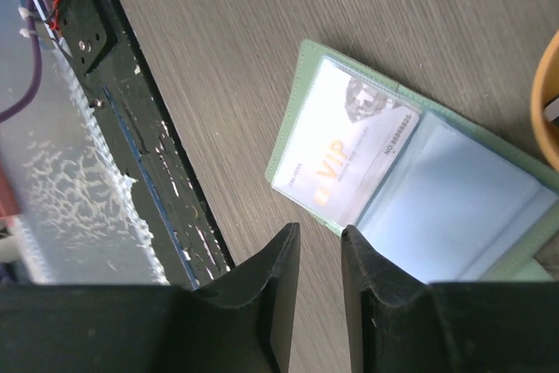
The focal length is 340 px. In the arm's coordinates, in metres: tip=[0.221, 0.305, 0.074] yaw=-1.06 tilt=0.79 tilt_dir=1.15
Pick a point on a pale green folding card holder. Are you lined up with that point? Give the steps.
Pale green folding card holder: at (517, 267)
Going straight down, the gripper lands at: (371, 198)
Error right in the picture ≈ 0.079 m
Error up in the picture ≈ -0.026 m
Picture right, in the arm's axes = (cos(yaw), sin(yaw)) = (cos(-1.06), sin(-1.06)) = (0.489, -0.872)
Picture up, in the arm's axes = (-sin(yaw), cos(yaw)) = (0.872, 0.489)
Move = error right × picture right + error up × picture up = 0.079 × (0.489, -0.872) + (-0.026) × (0.872, 0.489) = (0.016, -0.082) m
New position = tip + move = (0.221, 0.305) + (0.016, -0.082) = (0.237, 0.223) m
Length of the move = √(0.016² + (-0.082)²) = 0.084 m
Lined up (within 0.02 m)? 0.084 ≥ 0.02, so no
